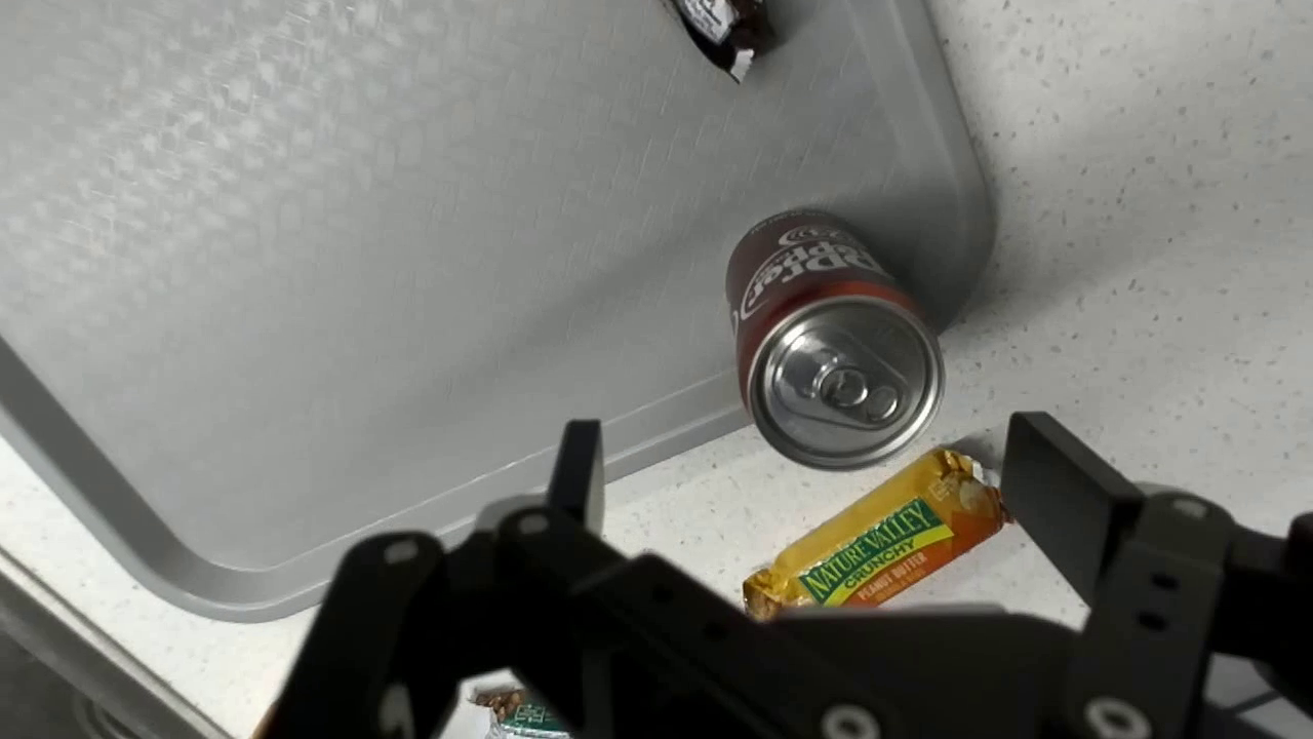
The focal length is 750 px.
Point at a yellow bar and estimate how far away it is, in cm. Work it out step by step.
Location: (882, 535)
Edges: (846, 508), (900, 592)
Span in the image = √((900 − 846)² + (592 − 508)²) = 100 px
True span ≈ 4.3 cm
Depth = focal length × true span ÷ span in the image = 750 × 4.3 ÷ 100 = 32.2 cm
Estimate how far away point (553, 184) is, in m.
0.29
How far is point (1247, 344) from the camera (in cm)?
30.9
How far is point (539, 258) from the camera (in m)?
0.30
